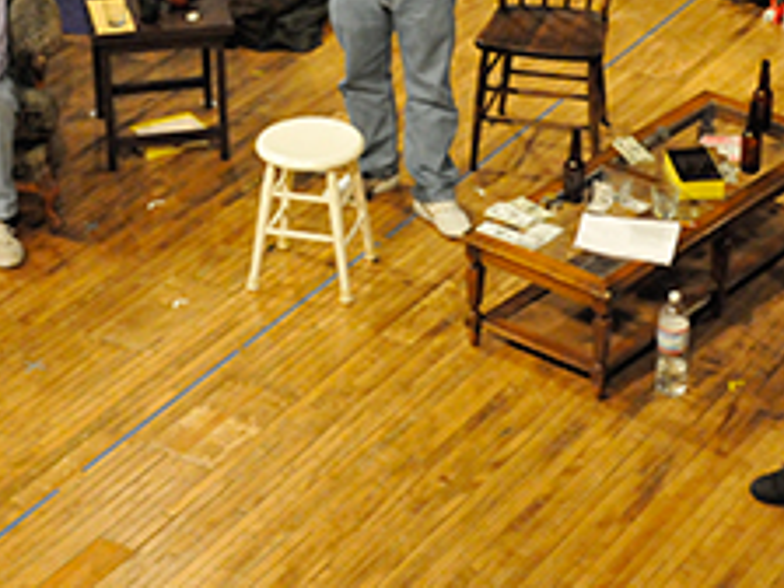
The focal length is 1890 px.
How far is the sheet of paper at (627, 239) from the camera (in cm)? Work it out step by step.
Edges: (576, 232), (677, 244)
True size ≈ 29.6 cm
Size in pixels = √((677 - 576)² + (244 - 232)²) = 102 px
Depth = focal length × true size / size in pixels = 1890 × 29.6 / 102 = 548.5 cm
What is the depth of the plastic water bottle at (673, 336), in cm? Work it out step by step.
Edges: (674, 289), (670, 397)
True size ≈ 31.2 cm
Size in pixels = √((674 - 670)² + (397 - 289)²) = 108 px
Depth = focal length × true size / size in pixels = 1890 × 31.2 / 108 = 546.0 cm
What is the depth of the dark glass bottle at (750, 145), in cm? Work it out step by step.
Edges: (752, 124), (749, 174)
True size ≈ 15.7 cm
Size in pixels = √((752 - 749)² + (174 - 124)²) = 50 px
Depth = focal length × true size / size in pixels = 1890 × 15.7 / 50 = 593.5 cm
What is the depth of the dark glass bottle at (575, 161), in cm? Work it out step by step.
Edges: (575, 128), (573, 202)
True size ≈ 22.4 cm
Size in pixels = √((575 - 573)² + (202 - 128)²) = 74 px
Depth = focal length × true size / size in pixels = 1890 × 22.4 / 74 = 572.1 cm
